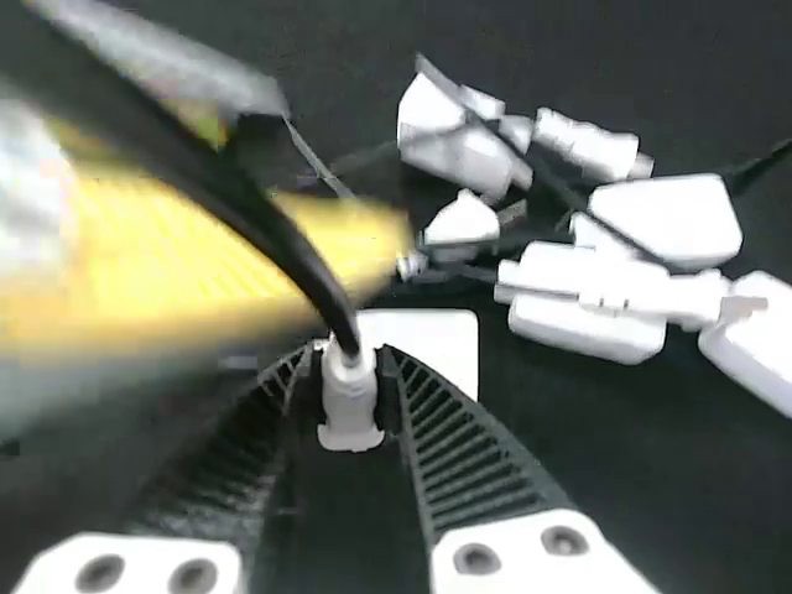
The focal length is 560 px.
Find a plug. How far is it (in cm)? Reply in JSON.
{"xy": [347, 396], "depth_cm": 11.9}
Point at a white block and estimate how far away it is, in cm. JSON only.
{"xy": [427, 340], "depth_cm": 19.3}
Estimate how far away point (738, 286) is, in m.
0.18
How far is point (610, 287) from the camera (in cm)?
18.8
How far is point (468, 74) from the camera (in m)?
0.25
